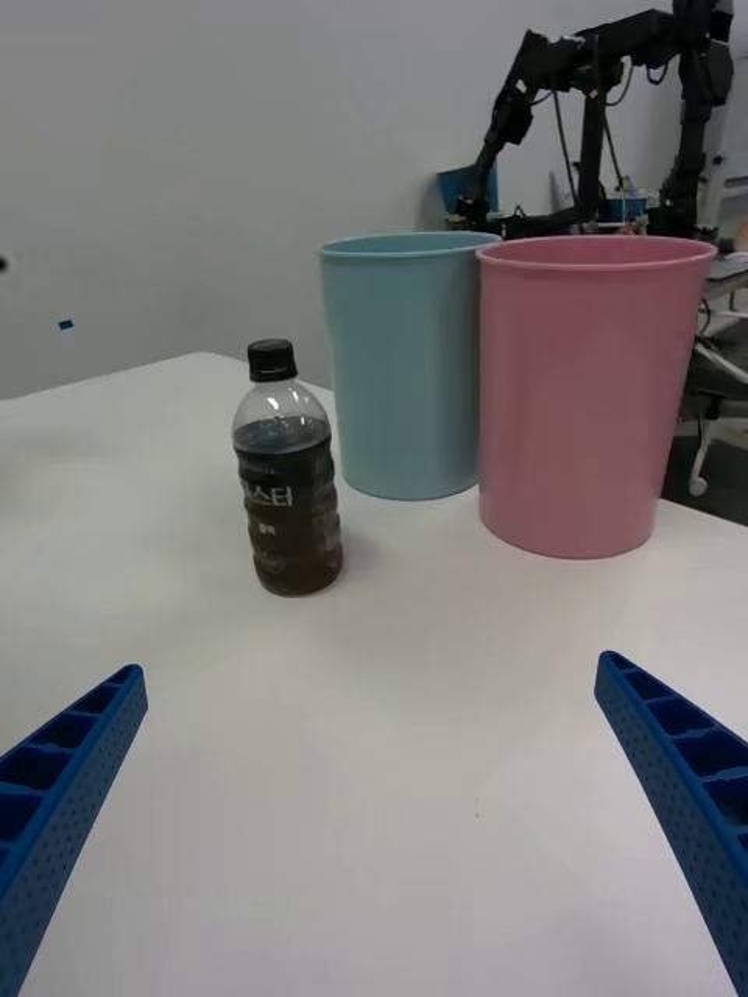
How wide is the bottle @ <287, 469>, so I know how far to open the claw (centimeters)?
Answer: Around 6.4 cm.
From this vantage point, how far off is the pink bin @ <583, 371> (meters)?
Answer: Around 0.409 m.
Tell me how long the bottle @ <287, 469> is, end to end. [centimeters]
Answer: Around 18.4 cm.
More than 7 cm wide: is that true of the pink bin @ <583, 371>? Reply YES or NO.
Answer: YES.
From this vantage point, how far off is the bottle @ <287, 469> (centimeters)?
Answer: Around 40.8 cm.
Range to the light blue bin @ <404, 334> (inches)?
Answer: Around 19.8 in.
